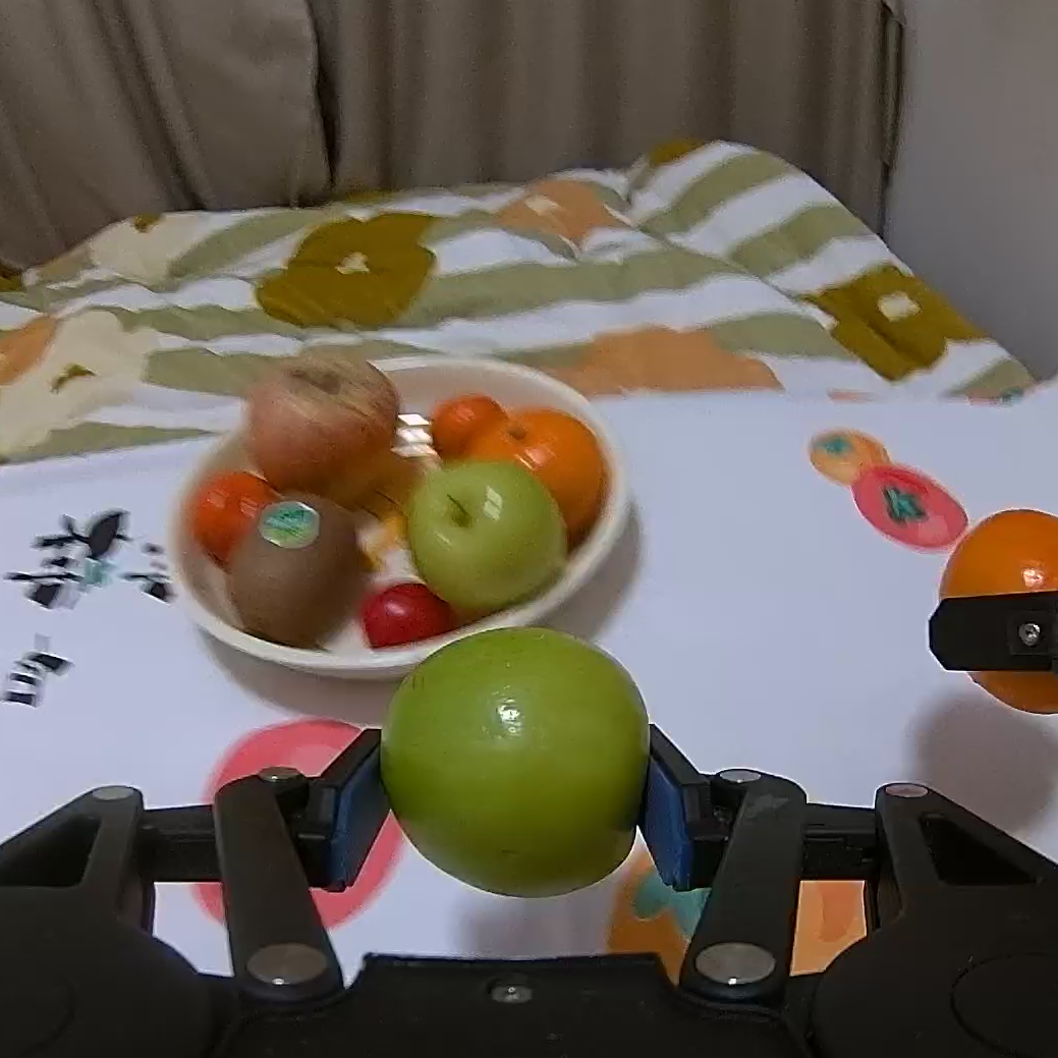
Please compute the straight-line distance between the red-yellow apple at (322,423) and the kiwi at (291,570). In inches, please.
Answer:
They're about 2.6 inches apart.
i wonder if the green apple at (515,764) is wider than 1 inch
Reply YES or NO.
Answer:
YES
Estimate depth: the green apple at (515,764). In inches, please.
Answer:
I'd say 4.6 inches.
Which of the striped flowered quilt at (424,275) and the red-yellow apple at (322,423) is at the front, depth-wise?
Answer:
Looks like the red-yellow apple.
